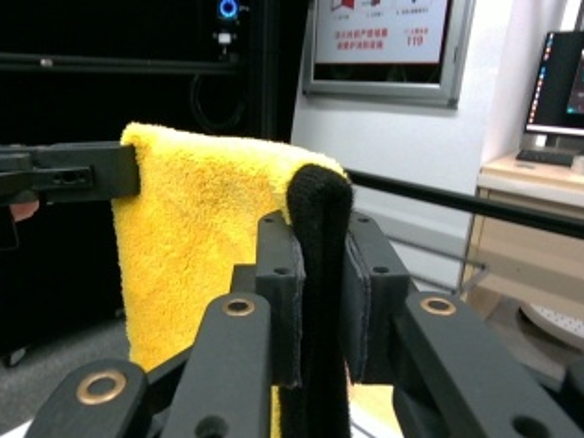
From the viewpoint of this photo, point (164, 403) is 62 mm away.
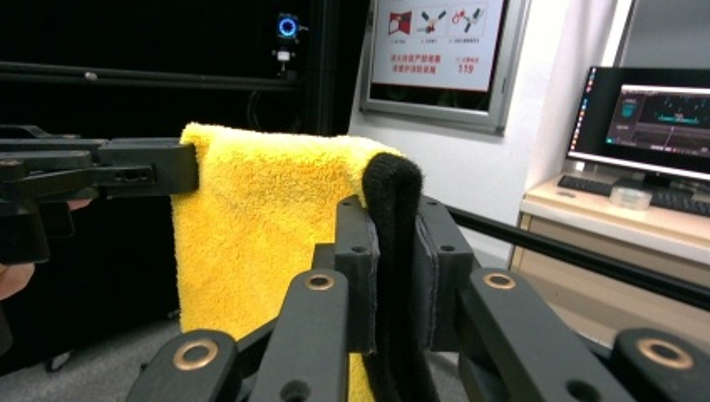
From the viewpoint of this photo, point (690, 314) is 991 mm away.
